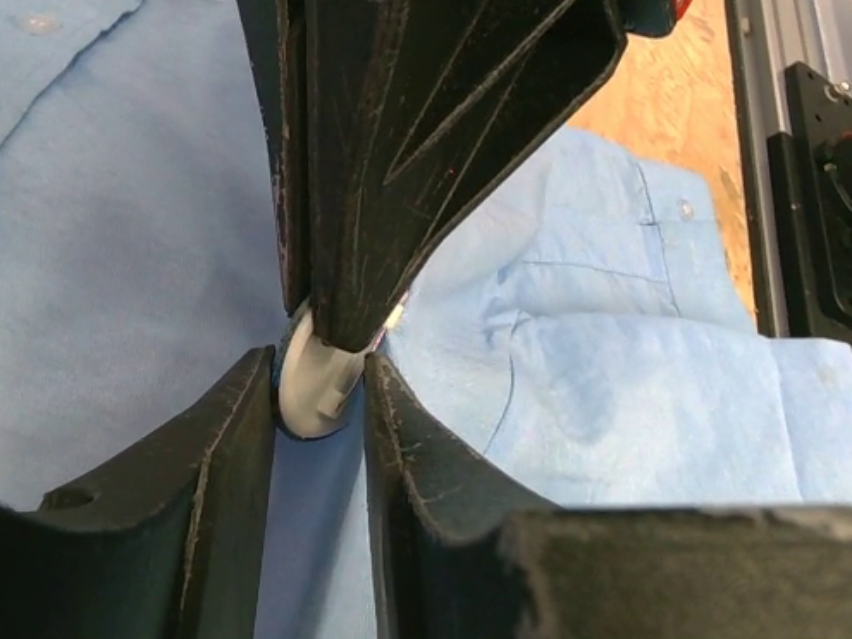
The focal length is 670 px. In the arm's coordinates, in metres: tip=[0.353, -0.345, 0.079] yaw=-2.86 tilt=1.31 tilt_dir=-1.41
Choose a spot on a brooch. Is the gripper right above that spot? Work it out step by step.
Brooch: at (308, 398)
Spot straight below the gripper: (320, 366)
Offset right in the image ≈ -0.005 m
Offset up in the image ≈ -0.009 m
Image right, in the arm's axes = (cos(yaw), sin(yaw)) = (cos(-2.86), sin(-2.86)) = (-0.961, -0.278)
Image up, in the arm's axes = (-sin(yaw), cos(yaw)) = (0.278, -0.961)
Move = offset right * image right + offset up * image up = -0.005 * (-0.961, -0.278) + (-0.009) * (0.278, -0.961) = (0.002, 0.010) m
Target = tip + move = (0.353, -0.345) + (0.002, 0.010) = (0.355, -0.335) m
Distance to move = sqrt(0.002^2 + 0.010^2) = 0.010 m
Lined up (within 0.02 m)? 0.010 < 0.02, so yes
